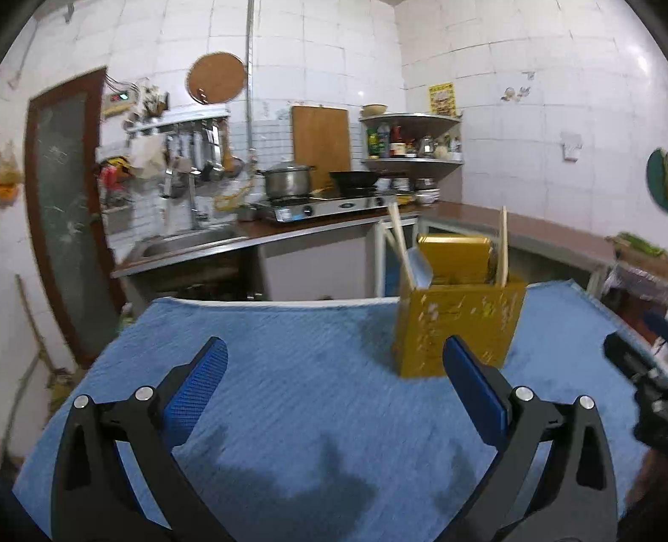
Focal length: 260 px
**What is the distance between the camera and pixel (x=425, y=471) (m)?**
I'd say 0.18 m.

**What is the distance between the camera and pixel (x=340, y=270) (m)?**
I'd say 1.34 m.

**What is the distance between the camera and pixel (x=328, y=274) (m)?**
I'd say 1.30 m.

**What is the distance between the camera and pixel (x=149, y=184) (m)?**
I'd say 1.13 m.

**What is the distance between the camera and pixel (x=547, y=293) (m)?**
I'd say 0.46 m.

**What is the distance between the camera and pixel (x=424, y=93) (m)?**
I'd say 1.67 m.

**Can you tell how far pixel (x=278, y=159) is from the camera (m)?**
Roughly 1.49 m.

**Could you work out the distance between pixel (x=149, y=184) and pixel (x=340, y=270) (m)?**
approx 1.18 m

